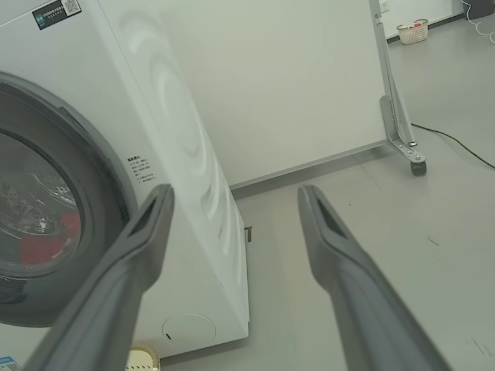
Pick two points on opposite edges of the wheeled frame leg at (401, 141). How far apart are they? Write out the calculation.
Real size: about 25.7 cm
Endpoints: (380, 105), (421, 175)
Size in pixels = sqrt((421 - 380)^2 + (175 - 105)^2) = 81 px
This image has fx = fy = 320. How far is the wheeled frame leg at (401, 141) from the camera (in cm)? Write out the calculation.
Distance = focal length * real size / size in pixels = 320 * 25.7 / 81 = 101.5 cm
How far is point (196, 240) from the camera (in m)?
0.547
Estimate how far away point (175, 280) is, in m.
0.584
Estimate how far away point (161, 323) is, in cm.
63.5
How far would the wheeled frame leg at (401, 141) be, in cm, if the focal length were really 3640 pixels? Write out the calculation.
Distance = focal length * real size / size in pixels = 3640 * 25.7 / 81 = 1154.9 cm
